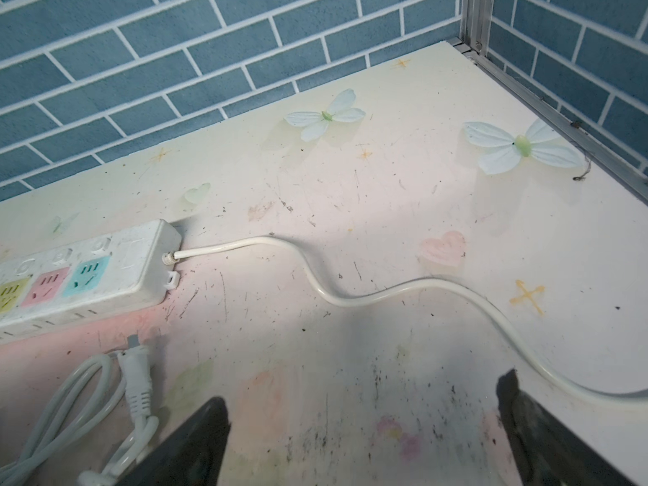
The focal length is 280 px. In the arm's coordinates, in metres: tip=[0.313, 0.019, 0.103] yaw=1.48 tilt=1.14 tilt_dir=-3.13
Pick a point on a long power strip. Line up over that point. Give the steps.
Long power strip: at (101, 277)
Where the gripper would land: (398, 438)
Error right in the picture: about -0.252 m
Error up in the picture: about 0.114 m
Picture right, in the arm's axes = (cos(yaw), sin(yaw)) = (cos(1.48), sin(1.48)) = (0.091, 0.996)
Picture up, in the arm's axes = (-sin(yaw), cos(yaw)) = (-0.996, 0.091)
Move = error right * picture right + error up * picture up = -0.252 * (0.091, 0.996) + 0.114 * (-0.996, 0.091) = (-0.136, -0.241) m
Goal = tip + move = (0.313, 0.019) + (-0.136, -0.241) = (0.177, -0.222) m
Length of the move = sqrt((-0.136)^2 + (-0.241)^2) = 0.277 m
Already lined up (within 0.02 m)? 0.277 >= 0.02, so no
